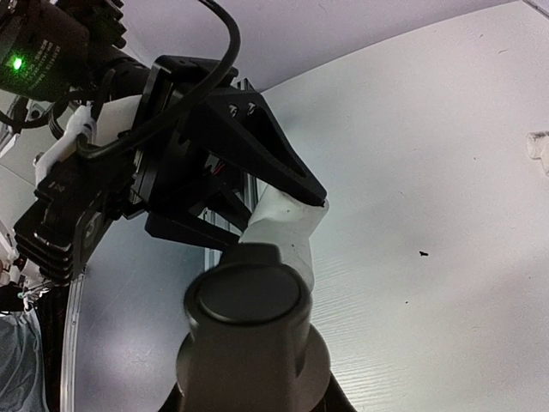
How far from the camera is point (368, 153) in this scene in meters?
0.418

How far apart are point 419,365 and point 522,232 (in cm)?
19.6

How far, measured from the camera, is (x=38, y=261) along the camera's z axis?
78 mm

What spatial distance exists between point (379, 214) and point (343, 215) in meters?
0.050

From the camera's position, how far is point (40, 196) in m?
0.074

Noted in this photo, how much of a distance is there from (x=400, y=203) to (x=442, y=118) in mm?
157

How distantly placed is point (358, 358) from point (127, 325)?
419mm

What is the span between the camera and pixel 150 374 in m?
0.410

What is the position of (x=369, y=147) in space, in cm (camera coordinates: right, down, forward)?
(15.2, -9.0, 42.2)

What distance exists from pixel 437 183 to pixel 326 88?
0.290m

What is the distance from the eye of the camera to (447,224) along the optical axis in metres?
0.314

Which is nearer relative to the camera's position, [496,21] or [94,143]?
[94,143]

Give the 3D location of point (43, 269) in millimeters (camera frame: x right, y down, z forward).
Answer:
(-77, 21, 80)

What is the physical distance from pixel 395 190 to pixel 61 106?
0.377 m

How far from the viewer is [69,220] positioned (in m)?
0.074

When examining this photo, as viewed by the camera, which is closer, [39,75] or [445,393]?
[39,75]

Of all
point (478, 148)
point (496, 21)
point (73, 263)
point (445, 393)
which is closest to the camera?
point (73, 263)

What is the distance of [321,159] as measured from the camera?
1.501 ft

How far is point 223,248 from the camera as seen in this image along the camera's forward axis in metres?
0.163

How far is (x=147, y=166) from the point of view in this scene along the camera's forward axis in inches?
5.62

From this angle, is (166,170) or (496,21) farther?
(496,21)

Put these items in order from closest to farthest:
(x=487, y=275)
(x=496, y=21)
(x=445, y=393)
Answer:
(x=445, y=393) < (x=487, y=275) < (x=496, y=21)

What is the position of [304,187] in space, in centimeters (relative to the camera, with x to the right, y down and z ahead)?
(1.7, -0.9, 14.0)
